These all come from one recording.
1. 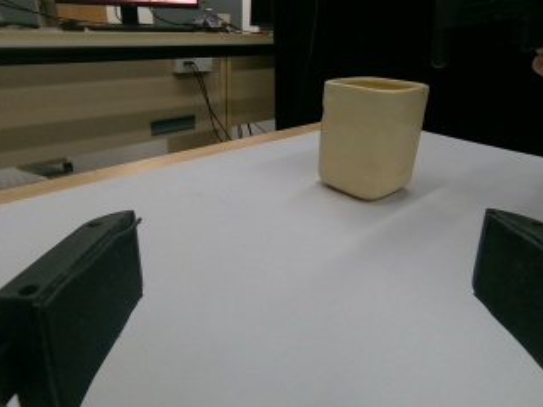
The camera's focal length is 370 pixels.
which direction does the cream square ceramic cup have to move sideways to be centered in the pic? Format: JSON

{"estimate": "left"}

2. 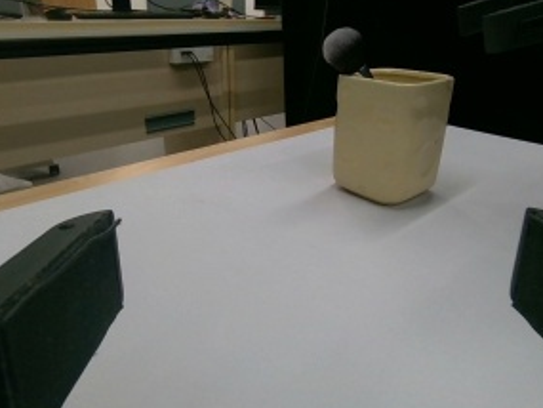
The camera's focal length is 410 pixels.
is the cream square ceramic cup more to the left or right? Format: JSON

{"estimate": "right"}

